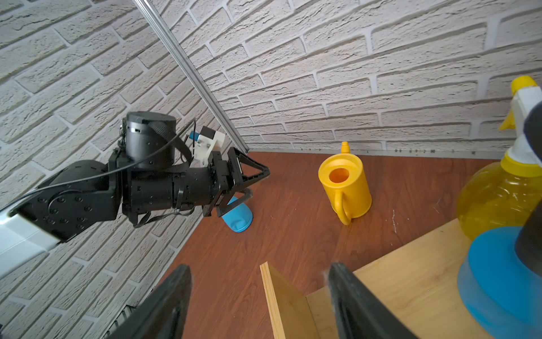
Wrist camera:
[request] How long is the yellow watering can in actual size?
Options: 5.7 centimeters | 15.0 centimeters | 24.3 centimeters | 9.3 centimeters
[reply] 15.0 centimeters
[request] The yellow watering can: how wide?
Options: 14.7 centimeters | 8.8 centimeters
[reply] 8.8 centimeters
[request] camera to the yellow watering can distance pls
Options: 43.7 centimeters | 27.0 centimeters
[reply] 43.7 centimeters
